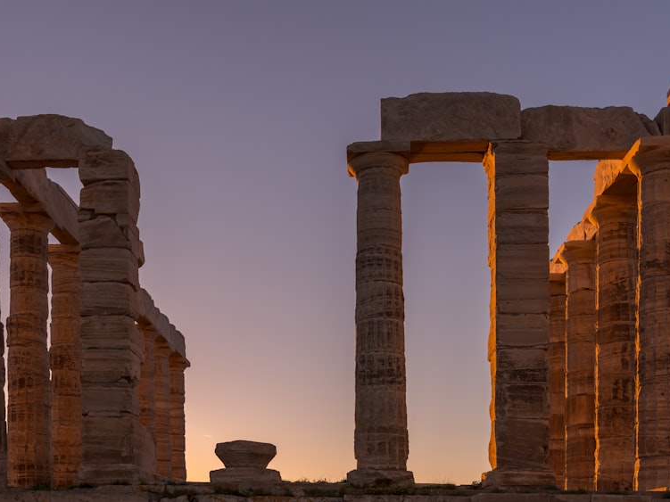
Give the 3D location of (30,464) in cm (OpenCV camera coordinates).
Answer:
(-801, 562, 2962)

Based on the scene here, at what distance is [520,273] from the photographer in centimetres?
2547

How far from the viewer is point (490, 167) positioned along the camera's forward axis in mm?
26453

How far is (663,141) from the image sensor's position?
1054 inches

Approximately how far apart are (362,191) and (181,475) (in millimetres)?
21260

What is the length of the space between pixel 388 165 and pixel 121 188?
20.3ft

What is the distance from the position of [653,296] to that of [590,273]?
29.3 ft

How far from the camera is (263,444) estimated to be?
2524cm

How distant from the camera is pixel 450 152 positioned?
27366 mm

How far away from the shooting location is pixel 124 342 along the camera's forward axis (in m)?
24.6

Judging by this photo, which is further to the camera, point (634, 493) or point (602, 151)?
point (602, 151)

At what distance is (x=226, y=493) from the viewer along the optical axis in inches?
865

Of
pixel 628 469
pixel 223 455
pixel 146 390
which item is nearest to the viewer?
pixel 223 455

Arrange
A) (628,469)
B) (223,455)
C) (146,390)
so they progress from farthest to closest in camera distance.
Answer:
(146,390) > (628,469) > (223,455)

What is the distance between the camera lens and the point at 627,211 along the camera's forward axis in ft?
103

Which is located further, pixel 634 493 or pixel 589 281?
pixel 589 281

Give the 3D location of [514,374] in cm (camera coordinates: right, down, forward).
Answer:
(394, 272, 2503)

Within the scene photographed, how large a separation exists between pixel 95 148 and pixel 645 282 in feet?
43.8

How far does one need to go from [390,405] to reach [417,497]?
4233mm

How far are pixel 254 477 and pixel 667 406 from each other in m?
9.76

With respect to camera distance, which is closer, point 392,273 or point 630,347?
point 392,273

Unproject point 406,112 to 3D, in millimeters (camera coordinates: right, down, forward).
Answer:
(1660, -3218, 26439)

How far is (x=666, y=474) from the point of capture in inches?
1030
